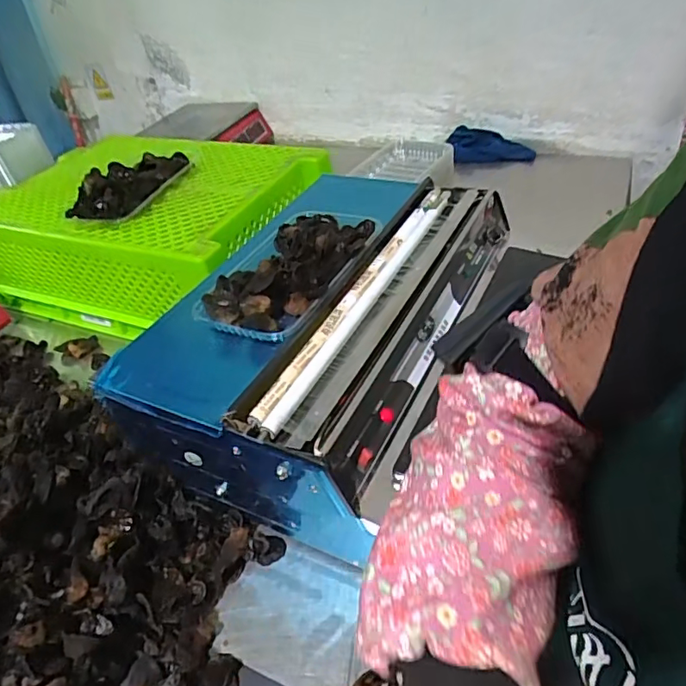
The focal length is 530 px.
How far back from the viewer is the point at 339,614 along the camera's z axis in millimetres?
489

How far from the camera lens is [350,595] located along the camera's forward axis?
50.1 cm

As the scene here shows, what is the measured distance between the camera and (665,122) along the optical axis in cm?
111.4

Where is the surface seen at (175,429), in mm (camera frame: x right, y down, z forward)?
(-158, 81, 503)

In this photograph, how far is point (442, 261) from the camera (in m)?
0.606

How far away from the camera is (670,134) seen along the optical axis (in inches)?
44.37

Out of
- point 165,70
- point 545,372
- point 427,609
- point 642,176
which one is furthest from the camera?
point 165,70

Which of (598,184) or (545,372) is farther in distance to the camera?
(598,184)

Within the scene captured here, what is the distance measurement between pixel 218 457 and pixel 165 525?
103 mm

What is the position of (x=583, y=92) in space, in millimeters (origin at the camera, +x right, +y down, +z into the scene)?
(544, -567, 1211)

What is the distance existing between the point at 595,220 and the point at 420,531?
1140 mm

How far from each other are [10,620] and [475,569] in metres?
0.388

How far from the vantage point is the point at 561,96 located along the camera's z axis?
1.250 m

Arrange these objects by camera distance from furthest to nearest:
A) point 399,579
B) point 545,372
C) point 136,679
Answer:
point 136,679
point 545,372
point 399,579

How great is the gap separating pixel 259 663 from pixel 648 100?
48.14 inches

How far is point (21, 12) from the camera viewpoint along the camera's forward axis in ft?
4.551

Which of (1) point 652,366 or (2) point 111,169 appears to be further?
(2) point 111,169

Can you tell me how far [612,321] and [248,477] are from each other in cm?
35.3

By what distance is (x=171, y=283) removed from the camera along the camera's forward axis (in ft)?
2.443

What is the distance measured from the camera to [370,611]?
24.6cm

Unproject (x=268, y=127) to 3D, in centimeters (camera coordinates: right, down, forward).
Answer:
(-21.4, -61.6, 153.1)

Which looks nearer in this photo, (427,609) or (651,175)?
(427,609)

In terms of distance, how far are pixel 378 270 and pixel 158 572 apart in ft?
1.285
